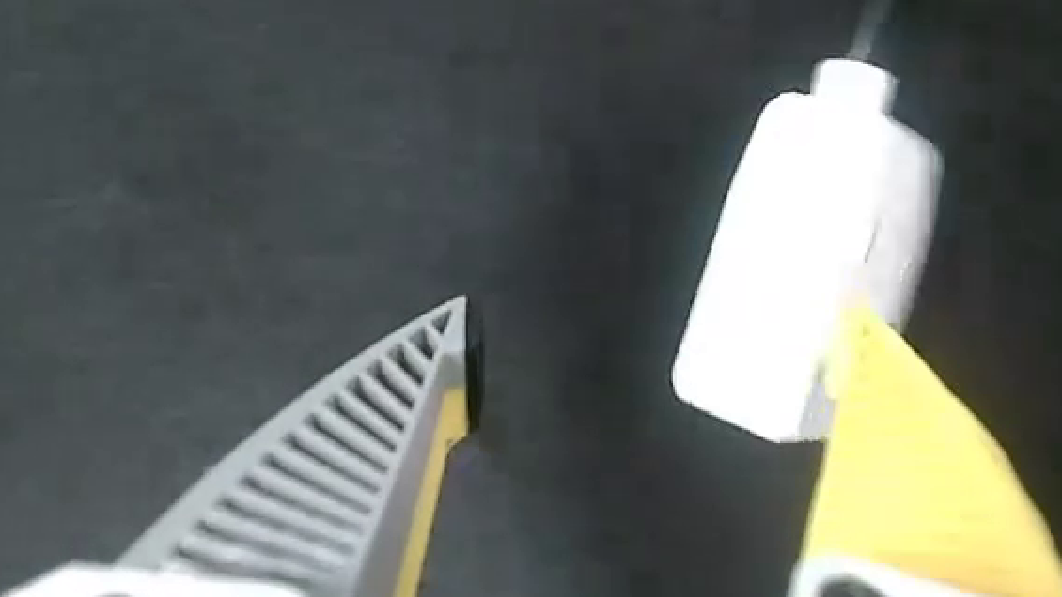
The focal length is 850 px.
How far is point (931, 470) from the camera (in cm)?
8.7
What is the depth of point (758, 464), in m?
0.150
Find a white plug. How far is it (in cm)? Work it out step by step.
Location: (829, 207)
Edges: (761, 435), (876, 67)
Apparent size = √((876 − 761)² + (435 − 67)²) = 386 px
Actual size ≈ 5.3 cm
Distance = focal length × actual size / apparent size = 850 × 5.3 / 386 = 11.7 cm
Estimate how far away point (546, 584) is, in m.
0.154
